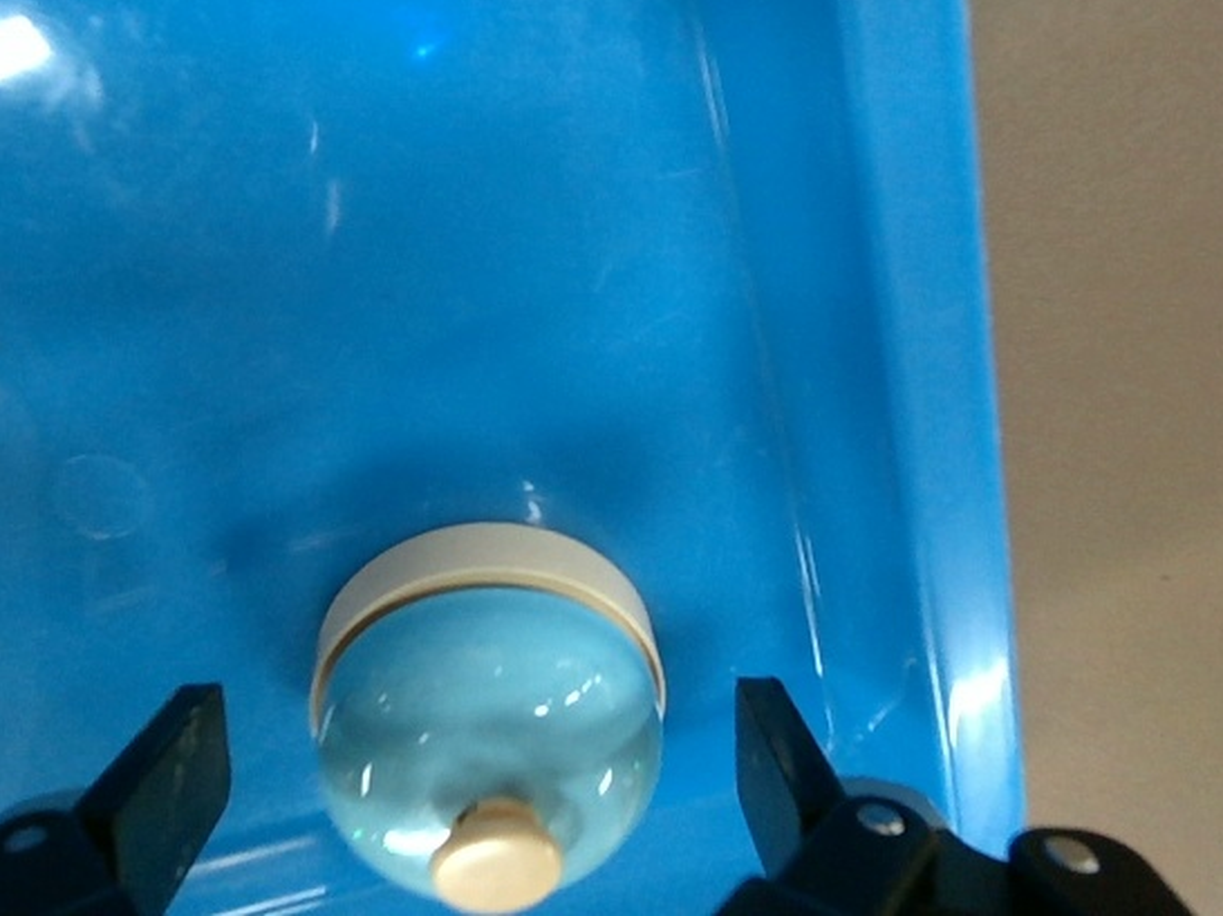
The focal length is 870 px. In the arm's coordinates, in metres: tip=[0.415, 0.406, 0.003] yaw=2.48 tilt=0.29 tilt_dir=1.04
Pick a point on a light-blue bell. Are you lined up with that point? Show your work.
Light-blue bell: at (489, 726)
Where the gripper would land: (480, 697)
Offset right in the picture ≈ 0.002 m
Offset up in the picture ≈ 0.020 m (measured in the arm's xy plane; from this camera angle, the point appears below the landing spot)
Picture right, in the arm's axes = (cos(yaw), sin(yaw)) = (cos(2.48), sin(2.48)) = (-0.789, 0.614)
Picture up, in the arm's axes = (-sin(yaw), cos(yaw)) = (-0.614, -0.789)
Move = offset right * picture right + offset up * picture up = 0.002 * (-0.789, 0.614) + 0.020 * (-0.614, -0.789) = (-0.014, -0.015) m
New position = tip + move = (0.415, 0.406) + (-0.014, -0.015) = (0.401, 0.391) m
Length of the move = sqrt((-0.014)^2 + (-0.015)^2) = 0.021 m
Lined up (within 0.02 m)? 0.021 >= 0.02, so no
